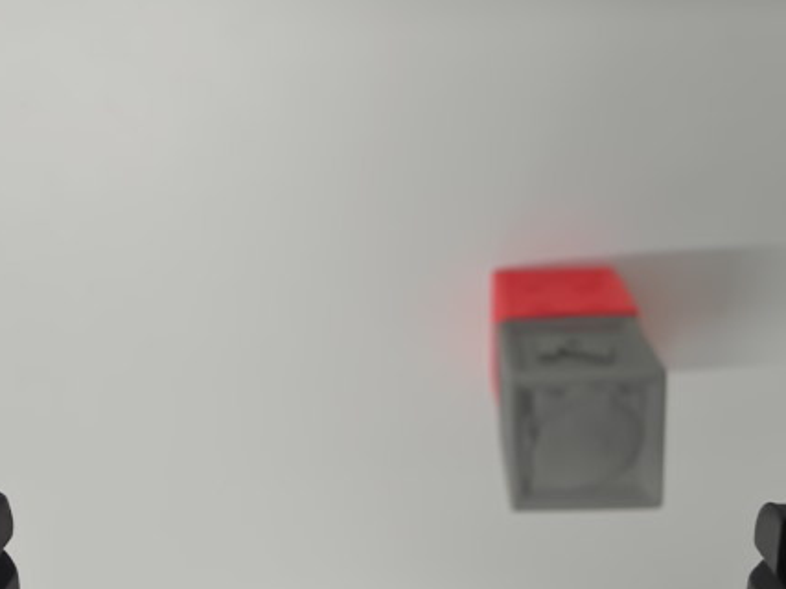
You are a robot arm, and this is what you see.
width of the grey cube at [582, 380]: 56 mm
